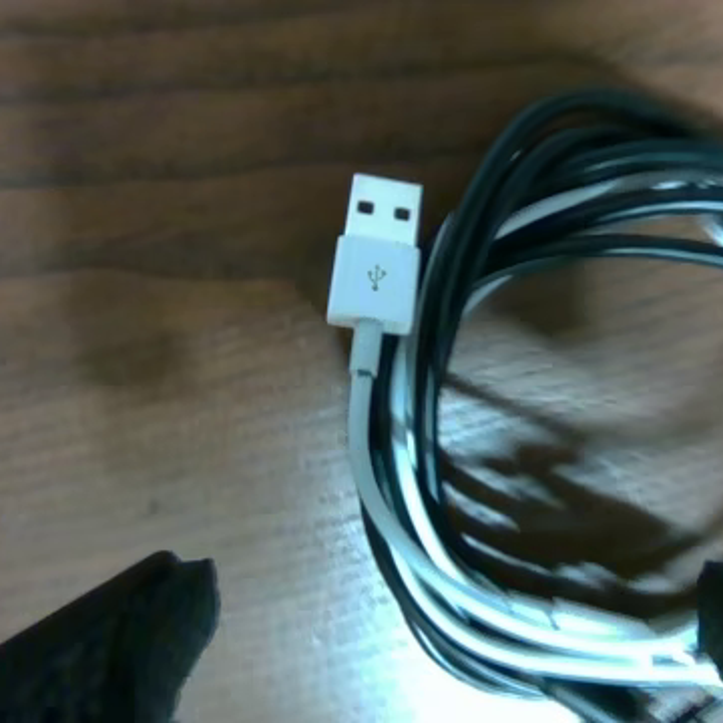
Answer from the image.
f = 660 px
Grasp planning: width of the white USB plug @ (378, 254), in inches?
0.5 in or so.
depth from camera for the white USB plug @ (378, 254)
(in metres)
Roughly 0.104 m from the viewpoint.
